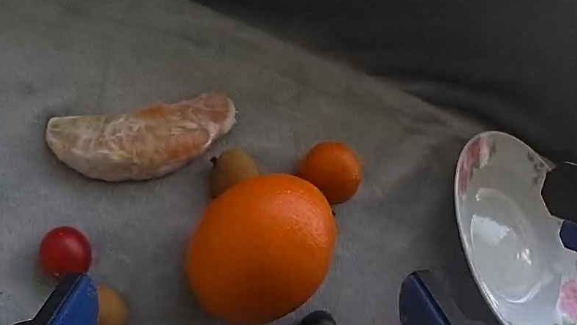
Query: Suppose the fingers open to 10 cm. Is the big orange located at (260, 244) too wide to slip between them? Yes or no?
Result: no
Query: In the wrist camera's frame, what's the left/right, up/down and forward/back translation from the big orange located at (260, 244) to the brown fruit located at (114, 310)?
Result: 6.3 cm left, then 3.1 cm down, then 0.2 cm back
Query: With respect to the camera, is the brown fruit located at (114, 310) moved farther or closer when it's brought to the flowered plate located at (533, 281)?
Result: farther
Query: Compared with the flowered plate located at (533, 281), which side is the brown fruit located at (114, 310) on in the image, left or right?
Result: left
